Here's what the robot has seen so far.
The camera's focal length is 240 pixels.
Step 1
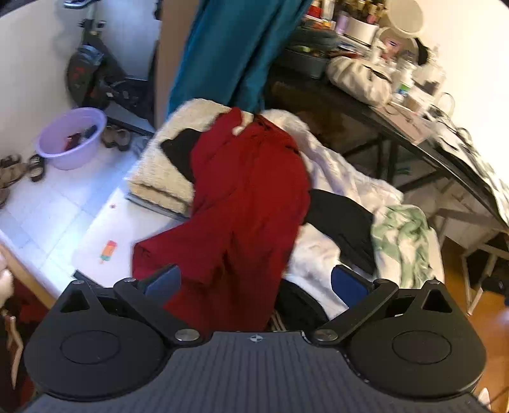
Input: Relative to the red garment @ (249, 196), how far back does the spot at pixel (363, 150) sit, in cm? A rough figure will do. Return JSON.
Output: {"value_cm": 67}
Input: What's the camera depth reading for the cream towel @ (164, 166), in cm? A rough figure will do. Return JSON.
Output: {"value_cm": 43}
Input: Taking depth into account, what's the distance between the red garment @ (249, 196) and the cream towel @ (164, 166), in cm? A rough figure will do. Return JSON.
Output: {"value_cm": 17}
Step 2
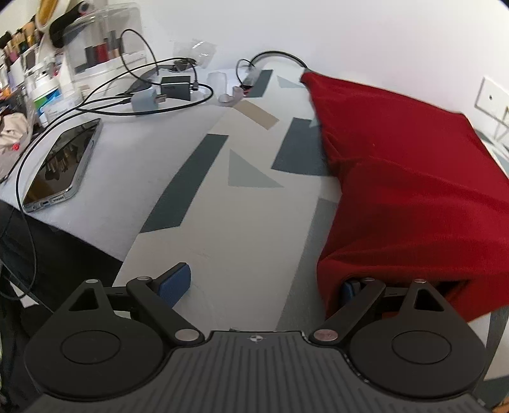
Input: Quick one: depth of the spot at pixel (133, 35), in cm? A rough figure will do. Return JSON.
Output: {"value_cm": 42}
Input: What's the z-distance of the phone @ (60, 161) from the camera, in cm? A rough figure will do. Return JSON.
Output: {"value_cm": 20}
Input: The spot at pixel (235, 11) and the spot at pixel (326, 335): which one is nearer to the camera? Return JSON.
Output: {"value": "spot at pixel (326, 335)"}
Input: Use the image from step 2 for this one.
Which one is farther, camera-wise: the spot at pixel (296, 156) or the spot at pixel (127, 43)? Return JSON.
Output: {"value": "spot at pixel (127, 43)"}
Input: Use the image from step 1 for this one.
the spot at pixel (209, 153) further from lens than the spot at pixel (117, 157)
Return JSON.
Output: {"value": false}
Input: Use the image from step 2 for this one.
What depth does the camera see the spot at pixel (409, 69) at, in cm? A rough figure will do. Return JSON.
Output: {"value_cm": 39}
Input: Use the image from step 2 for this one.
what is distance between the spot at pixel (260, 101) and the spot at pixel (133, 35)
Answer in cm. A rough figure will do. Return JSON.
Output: {"value_cm": 42}
